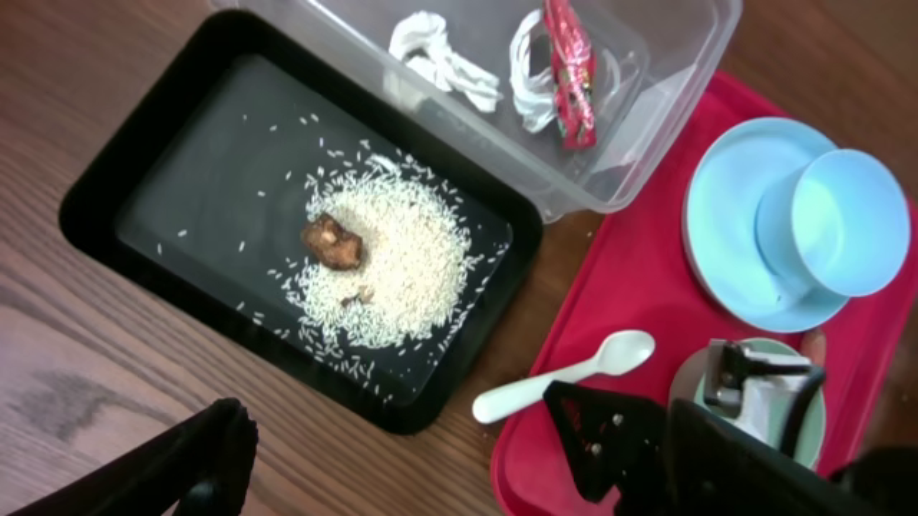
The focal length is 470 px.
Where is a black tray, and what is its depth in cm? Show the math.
Location: (221, 129)
Edge pixels: (135, 111), (482, 343)
Apparent span = sqrt((482 - 135)^2 + (343 - 111)^2) = 417 px
True span: about 27.4 cm
Distance = focal length * true span / apparent span = 470 * 27.4 / 417 = 30.9 cm
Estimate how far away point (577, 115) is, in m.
0.35
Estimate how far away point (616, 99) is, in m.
0.39
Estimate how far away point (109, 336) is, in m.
0.31
